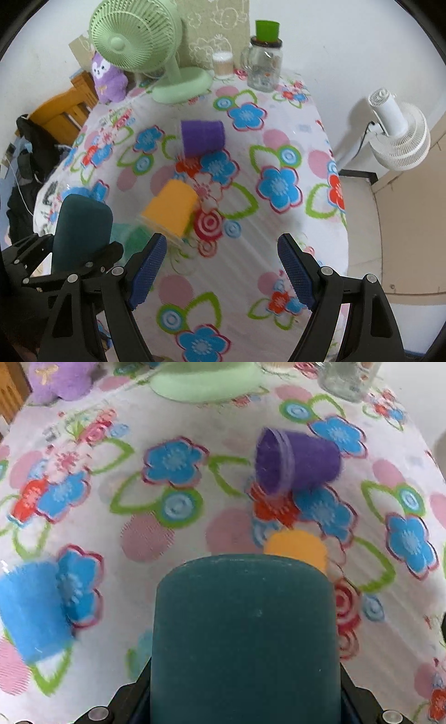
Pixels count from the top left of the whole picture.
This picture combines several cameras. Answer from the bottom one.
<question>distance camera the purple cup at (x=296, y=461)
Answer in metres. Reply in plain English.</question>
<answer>The purple cup at (x=296, y=461) has a depth from the camera of 0.239 metres.</answer>
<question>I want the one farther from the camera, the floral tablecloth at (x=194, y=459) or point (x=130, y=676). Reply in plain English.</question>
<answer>Depth comparison of the floral tablecloth at (x=194, y=459) and point (x=130, y=676): the farther is the floral tablecloth at (x=194, y=459).</answer>
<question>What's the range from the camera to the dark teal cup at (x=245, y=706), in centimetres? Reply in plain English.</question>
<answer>The dark teal cup at (x=245, y=706) lies at roughly 6.7 centimetres from the camera.</answer>
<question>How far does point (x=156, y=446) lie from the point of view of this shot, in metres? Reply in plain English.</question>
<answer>The range from the camera to point (x=156, y=446) is 0.328 metres.</answer>
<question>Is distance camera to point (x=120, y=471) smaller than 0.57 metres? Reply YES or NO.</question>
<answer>YES</answer>
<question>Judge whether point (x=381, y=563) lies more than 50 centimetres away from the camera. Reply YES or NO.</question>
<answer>NO</answer>
